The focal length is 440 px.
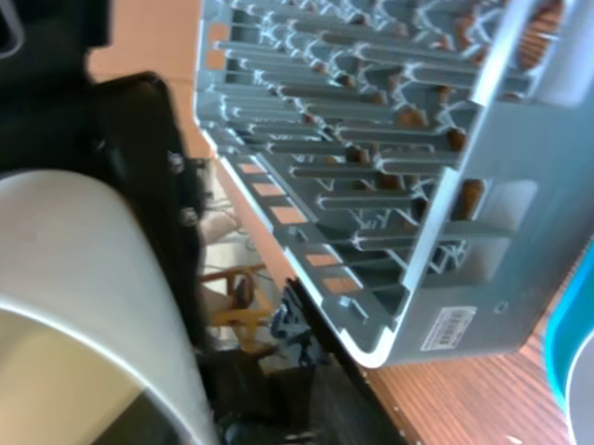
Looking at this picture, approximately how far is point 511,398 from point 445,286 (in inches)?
4.85

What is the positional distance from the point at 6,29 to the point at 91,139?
39mm

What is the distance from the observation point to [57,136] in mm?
135

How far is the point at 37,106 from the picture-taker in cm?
13.0

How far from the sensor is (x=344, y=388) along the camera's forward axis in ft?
0.263

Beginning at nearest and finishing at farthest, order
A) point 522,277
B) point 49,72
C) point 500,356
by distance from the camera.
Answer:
point 49,72, point 522,277, point 500,356

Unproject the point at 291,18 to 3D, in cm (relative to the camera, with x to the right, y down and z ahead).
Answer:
(-0.6, -18.6, 40.3)

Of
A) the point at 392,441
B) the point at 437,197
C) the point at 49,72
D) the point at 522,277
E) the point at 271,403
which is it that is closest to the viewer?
the point at 392,441

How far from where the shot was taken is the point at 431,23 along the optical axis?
31.0cm

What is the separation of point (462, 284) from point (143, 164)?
0.176 m

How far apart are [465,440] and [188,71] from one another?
0.673 m

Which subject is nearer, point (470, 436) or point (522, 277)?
point (522, 277)

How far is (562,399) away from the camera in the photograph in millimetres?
257

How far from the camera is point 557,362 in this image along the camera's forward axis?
0.842ft

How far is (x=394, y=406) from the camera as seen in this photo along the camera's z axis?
406 millimetres

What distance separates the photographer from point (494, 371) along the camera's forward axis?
0.313 meters

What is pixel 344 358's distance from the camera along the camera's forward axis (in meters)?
0.452

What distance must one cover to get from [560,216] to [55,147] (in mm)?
233

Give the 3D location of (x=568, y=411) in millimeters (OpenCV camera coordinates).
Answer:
(123, 87, 213)

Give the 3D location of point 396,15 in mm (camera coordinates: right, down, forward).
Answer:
(76, -161, 353)

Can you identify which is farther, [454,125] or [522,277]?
[454,125]

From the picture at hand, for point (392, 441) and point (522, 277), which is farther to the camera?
point (522, 277)

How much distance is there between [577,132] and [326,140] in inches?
10.27
